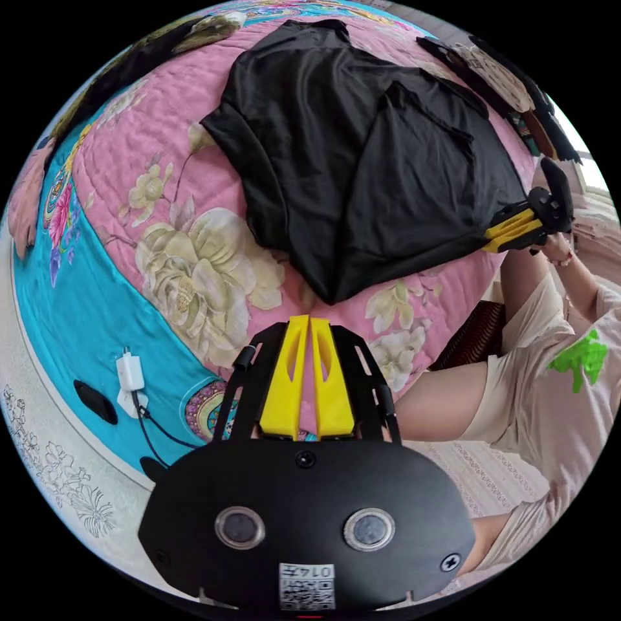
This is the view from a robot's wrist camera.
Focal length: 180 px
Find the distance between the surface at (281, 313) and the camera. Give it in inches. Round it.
7 inches, roughly.

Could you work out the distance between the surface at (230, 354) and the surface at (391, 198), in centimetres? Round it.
roughly 25 centimetres

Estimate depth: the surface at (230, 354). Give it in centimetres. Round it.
It's 19 centimetres away.

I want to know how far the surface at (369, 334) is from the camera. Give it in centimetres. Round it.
Depth: 21 centimetres.

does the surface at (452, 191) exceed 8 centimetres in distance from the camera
Yep.

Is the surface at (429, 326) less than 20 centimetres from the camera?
Nope.

